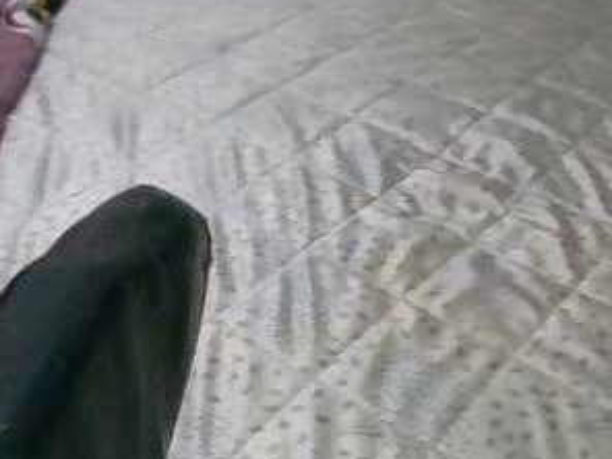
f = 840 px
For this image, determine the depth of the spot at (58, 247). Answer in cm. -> Its depth is about 8.3 centimeters.
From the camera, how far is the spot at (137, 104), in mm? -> It's about 841 millimeters away.
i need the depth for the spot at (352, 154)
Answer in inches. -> Around 30.7 inches.
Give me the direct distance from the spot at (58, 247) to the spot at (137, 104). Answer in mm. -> Roughly 781 millimeters.
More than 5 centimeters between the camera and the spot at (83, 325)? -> yep
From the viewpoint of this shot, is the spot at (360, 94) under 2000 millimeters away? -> yep
